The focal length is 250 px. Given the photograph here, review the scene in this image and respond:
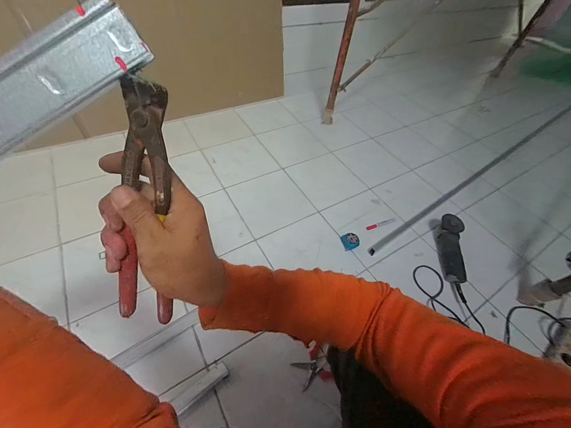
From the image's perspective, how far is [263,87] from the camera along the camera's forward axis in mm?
1551

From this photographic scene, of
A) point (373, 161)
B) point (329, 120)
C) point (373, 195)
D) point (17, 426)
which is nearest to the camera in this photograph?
point (17, 426)

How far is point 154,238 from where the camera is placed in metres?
0.197

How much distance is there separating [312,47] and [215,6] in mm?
762

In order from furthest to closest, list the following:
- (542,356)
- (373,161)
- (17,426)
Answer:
1. (373,161)
2. (542,356)
3. (17,426)

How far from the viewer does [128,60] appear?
0.163m

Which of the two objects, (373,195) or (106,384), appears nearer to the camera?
(106,384)

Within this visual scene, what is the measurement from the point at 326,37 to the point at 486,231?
156.3 cm

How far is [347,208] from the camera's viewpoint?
104.2 centimetres

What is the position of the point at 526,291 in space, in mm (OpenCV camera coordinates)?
(778, 250, 801)

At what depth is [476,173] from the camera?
1.248m

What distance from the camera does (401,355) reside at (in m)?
0.246

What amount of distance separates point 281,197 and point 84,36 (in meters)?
0.948

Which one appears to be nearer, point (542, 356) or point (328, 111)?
point (542, 356)

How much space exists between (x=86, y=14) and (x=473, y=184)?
155.8cm

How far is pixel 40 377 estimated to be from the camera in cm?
22.2

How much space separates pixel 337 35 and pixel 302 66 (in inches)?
12.99

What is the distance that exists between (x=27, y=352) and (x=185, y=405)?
0.455 metres

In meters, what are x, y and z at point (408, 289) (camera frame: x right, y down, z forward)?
(0.427, 0.262, 0.855)

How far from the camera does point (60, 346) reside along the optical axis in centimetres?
23.9

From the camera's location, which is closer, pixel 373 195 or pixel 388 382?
pixel 388 382

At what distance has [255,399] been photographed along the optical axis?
2.124ft

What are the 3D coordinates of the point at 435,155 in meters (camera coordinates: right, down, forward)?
(0.850, -0.331, 1.404)
